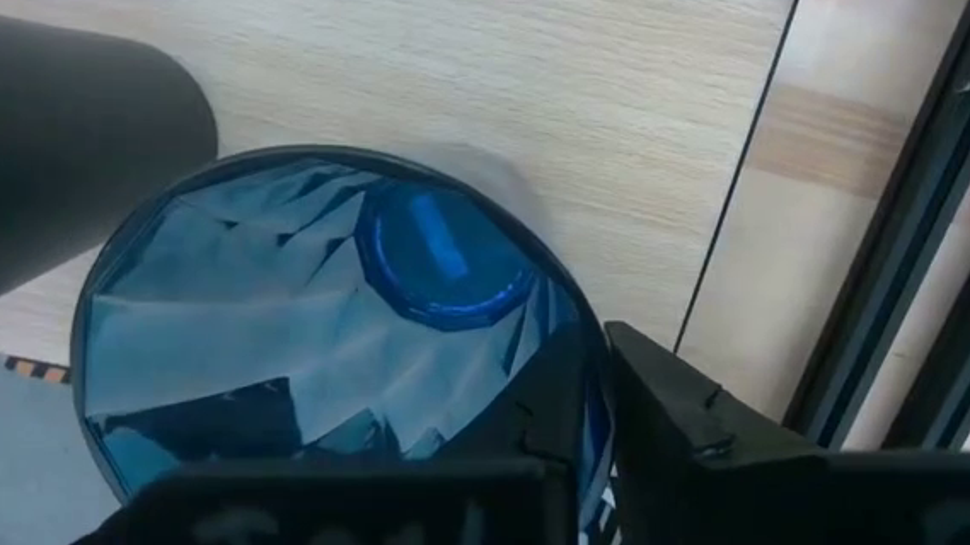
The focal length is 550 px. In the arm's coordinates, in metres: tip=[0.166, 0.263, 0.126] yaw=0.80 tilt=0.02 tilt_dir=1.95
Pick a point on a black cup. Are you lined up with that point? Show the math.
Black cup: pixel (84, 140)
Spot straight below the gripper: (564, 208)
Gap right in the image ≈ -0.118 m
Gap up in the image ≈ 0.034 m
Image right, in the arm's axes = (cos(yaw), sin(yaw)) = (cos(0.80), sin(0.80)) = (0.697, 0.717)
Image up, in the arm's axes = (-sin(yaw), cos(yaw)) = (-0.717, 0.697)
Move = gap right * image right + gap up * image up = -0.118 * (0.697, 0.717) + 0.034 * (-0.717, 0.697) = (-0.107, -0.061) m
New position = tip + move = (0.166, 0.263) + (-0.107, -0.061) = (0.059, 0.202) m
Length of the move = sqrt((-0.107)^2 + (-0.061)^2) = 0.123 m
Lined up (within 0.02 m)? 0.123 >= 0.02, so no
